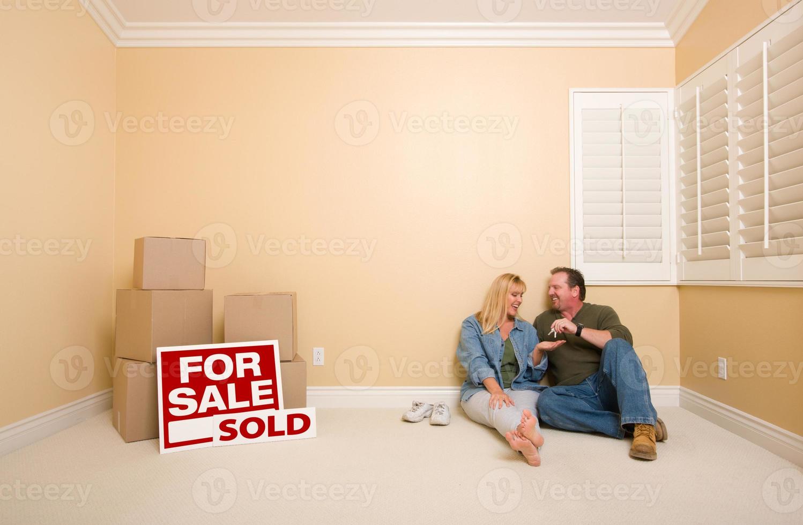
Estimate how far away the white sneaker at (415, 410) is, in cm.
279.5
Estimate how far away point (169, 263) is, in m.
2.523
